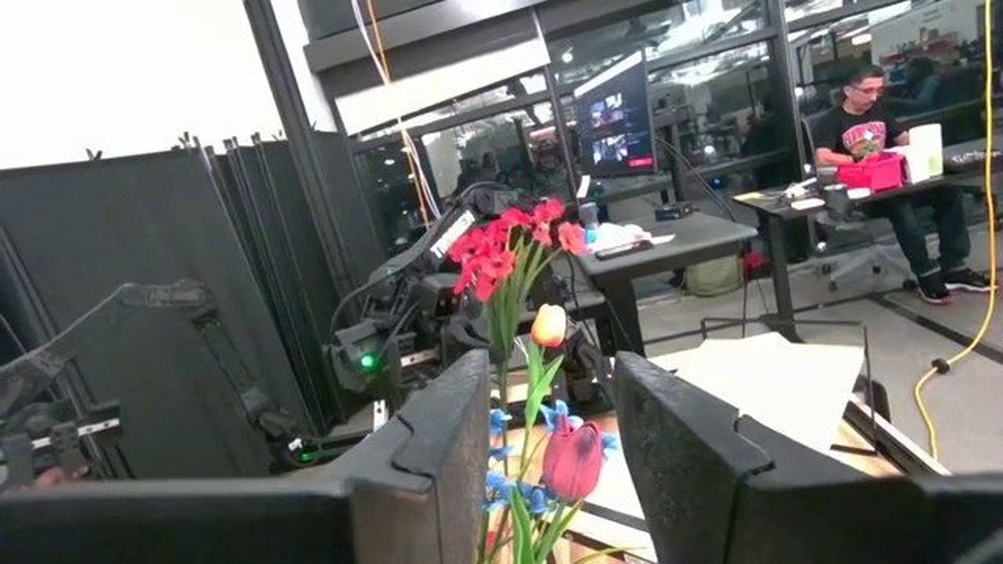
How wide is the dark red tulip at (x=572, y=455) where the fingers would close on it? Answer in m. Number only. 0.034
Checking: how far is the dark red tulip at (x=572, y=455) from my camera right now? Answer in m. Number only. 0.305
